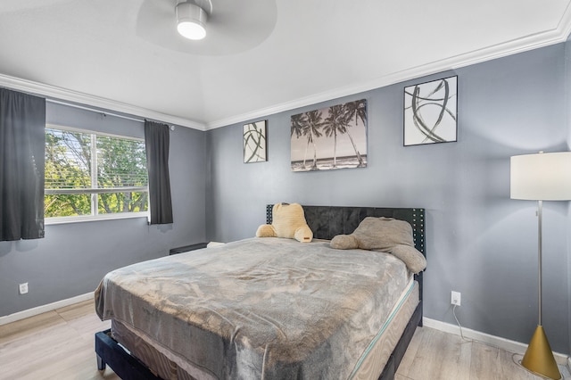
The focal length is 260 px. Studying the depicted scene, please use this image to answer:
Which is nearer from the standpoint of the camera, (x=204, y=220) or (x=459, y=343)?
(x=459, y=343)

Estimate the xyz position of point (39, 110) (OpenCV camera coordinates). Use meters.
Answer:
(-2.66, -0.86, 2.77)

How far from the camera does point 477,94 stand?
226 centimetres

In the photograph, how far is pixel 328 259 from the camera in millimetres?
2084

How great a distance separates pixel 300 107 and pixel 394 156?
1396 millimetres

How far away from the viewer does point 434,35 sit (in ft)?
6.49

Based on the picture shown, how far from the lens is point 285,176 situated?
11.7 ft

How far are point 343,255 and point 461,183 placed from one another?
1273 mm

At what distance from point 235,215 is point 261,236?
1169 millimetres

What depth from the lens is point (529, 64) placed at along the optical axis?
6.77ft

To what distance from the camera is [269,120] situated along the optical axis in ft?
12.2

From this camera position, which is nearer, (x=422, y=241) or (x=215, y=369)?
(x=215, y=369)

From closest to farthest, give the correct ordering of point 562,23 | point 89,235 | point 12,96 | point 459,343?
point 562,23 < point 459,343 < point 12,96 < point 89,235

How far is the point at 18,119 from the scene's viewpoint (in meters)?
2.63

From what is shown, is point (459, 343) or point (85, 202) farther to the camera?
point (85, 202)

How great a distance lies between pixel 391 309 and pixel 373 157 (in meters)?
1.66

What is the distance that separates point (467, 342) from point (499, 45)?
2502mm

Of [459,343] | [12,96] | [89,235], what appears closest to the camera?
[459,343]

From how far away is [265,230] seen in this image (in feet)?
10.3

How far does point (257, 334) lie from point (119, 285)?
1.12 m

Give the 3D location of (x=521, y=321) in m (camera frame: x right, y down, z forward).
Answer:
(1.91, 1.06, 2.08)

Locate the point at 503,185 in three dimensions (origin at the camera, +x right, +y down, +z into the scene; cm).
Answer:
(182, -3, 214)

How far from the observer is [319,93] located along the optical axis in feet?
10.3
